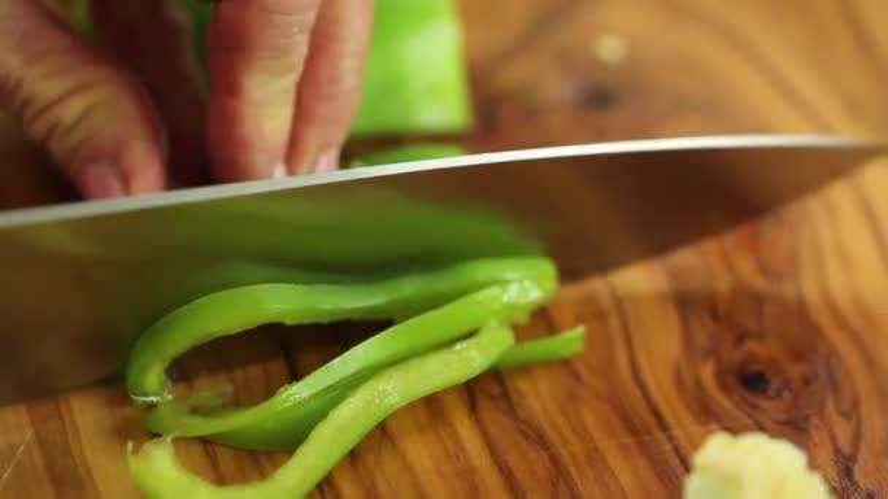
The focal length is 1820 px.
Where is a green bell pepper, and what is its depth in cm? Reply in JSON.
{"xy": [329, 384], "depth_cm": 32.9}
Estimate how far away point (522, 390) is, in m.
0.350
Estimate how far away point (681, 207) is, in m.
0.368
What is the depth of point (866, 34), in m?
0.431
